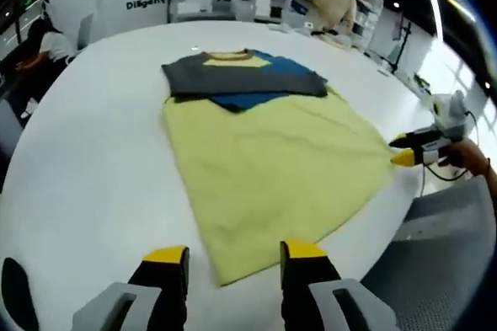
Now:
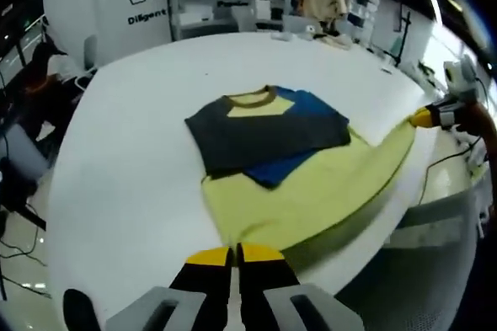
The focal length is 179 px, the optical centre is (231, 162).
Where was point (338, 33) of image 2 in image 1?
[336, 32]
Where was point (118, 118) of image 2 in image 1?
[95, 79]
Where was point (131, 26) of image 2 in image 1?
[129, 11]
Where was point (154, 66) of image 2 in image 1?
[143, 39]
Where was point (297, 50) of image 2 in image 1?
[293, 40]
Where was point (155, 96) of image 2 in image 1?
[137, 61]
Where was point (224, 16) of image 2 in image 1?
[223, 9]
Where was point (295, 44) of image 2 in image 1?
[291, 36]
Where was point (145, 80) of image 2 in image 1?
[131, 49]
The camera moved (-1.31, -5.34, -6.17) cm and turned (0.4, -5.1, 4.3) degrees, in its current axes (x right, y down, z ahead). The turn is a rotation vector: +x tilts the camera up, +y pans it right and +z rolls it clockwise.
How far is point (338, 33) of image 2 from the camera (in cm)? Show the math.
Match in image 1: (336, 32)
Lens distortion: too large to triangulate
Depth by eye ≈ 96.6 cm
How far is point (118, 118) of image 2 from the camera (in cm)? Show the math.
Match in image 1: (95, 79)
Lens distortion: too large to triangulate
Depth by eye ≈ 38.1 cm
